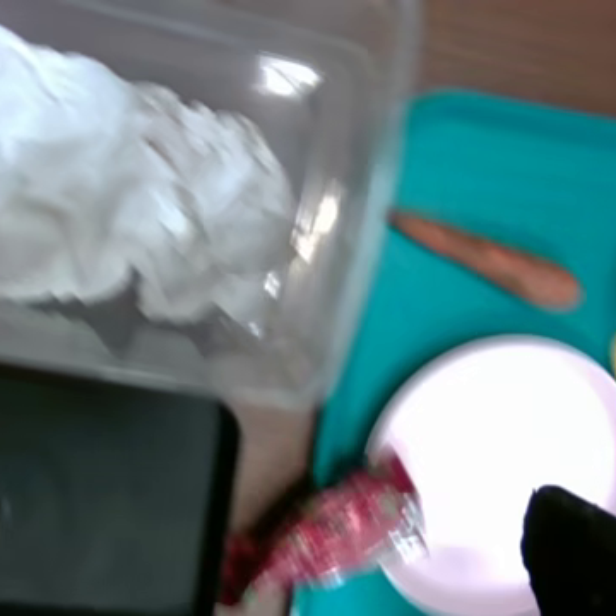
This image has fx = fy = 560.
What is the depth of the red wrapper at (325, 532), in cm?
34.7
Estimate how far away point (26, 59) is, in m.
0.266
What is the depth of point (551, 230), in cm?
34.9
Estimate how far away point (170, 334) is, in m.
0.319
